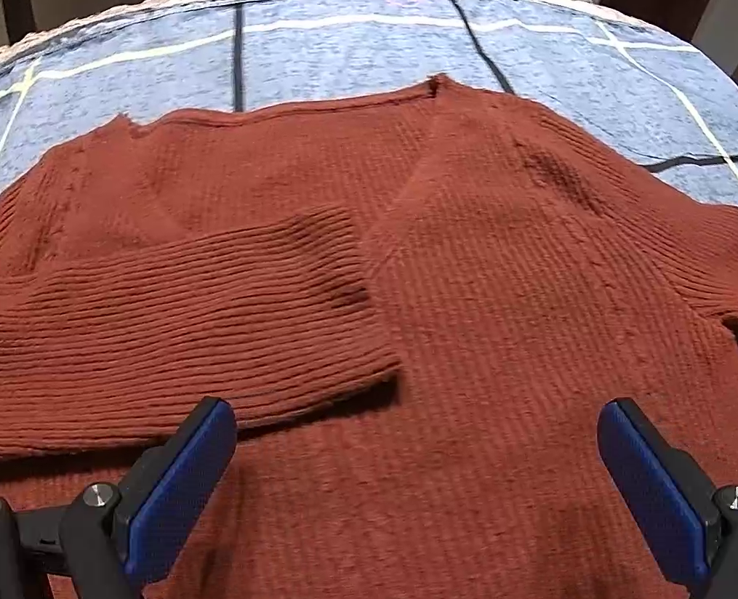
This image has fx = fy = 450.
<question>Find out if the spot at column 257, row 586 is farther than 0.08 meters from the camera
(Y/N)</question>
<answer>Y</answer>
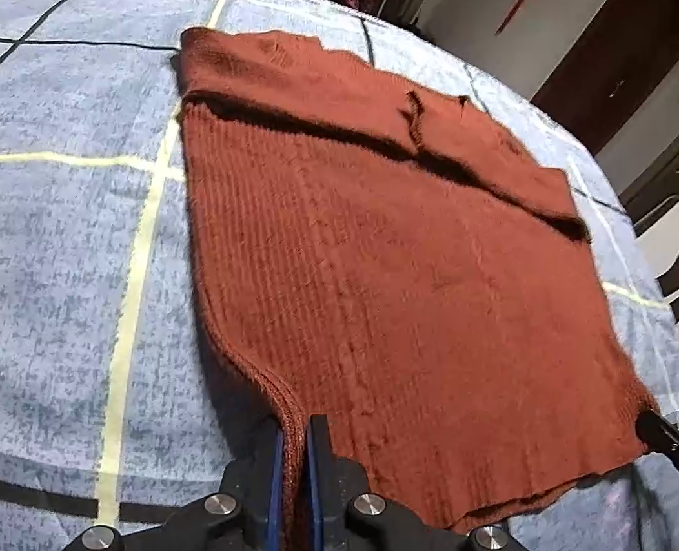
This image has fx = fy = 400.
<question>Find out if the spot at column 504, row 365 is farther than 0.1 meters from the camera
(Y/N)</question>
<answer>Y</answer>
